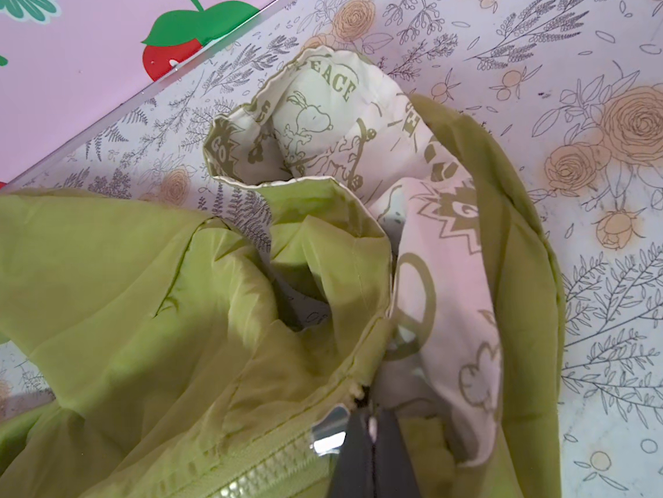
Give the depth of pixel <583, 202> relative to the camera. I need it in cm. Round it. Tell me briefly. Relative to the camera, pixel <583, 202> sits at a depth of 20 centimeters.
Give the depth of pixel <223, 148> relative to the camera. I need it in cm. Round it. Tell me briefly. Relative to the camera, pixel <223, 148> sits at a depth of 24 centimeters.
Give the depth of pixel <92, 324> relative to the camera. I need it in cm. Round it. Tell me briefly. Relative to the camera, pixel <92, 324> sits at a depth of 32 centimeters.
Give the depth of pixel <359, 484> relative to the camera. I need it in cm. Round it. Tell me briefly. Relative to the camera, pixel <359, 484> sits at a depth of 7 centimeters.
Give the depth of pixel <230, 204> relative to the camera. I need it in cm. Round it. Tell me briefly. Relative to the camera, pixel <230, 204> sits at a depth of 34 centimeters.
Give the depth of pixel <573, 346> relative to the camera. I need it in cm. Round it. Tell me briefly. Relative to the camera, pixel <573, 346> sits at a depth of 20 centimeters.
